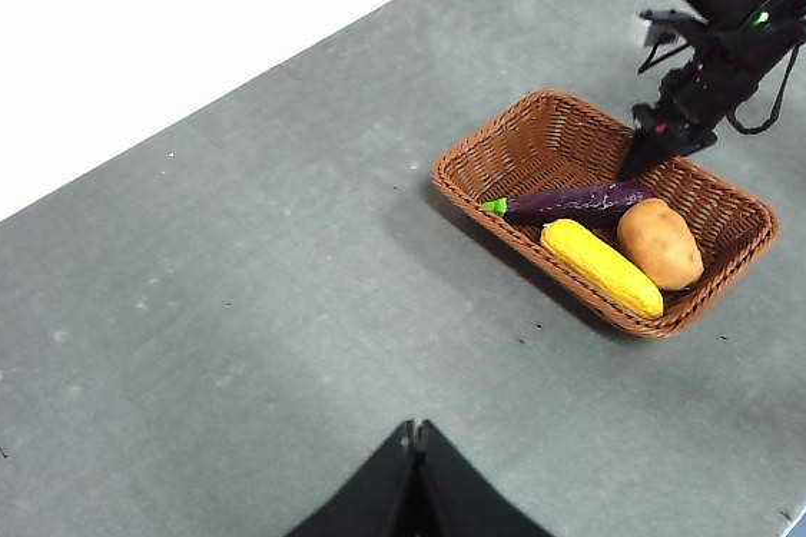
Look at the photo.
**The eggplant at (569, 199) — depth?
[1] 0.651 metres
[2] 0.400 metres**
[1]

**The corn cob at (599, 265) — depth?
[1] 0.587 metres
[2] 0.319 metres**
[1]

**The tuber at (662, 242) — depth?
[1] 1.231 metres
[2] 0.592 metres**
[2]

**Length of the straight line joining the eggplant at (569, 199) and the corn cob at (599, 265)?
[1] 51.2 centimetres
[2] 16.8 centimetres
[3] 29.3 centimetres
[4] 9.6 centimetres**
[4]

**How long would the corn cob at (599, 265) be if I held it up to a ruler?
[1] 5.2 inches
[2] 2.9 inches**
[1]

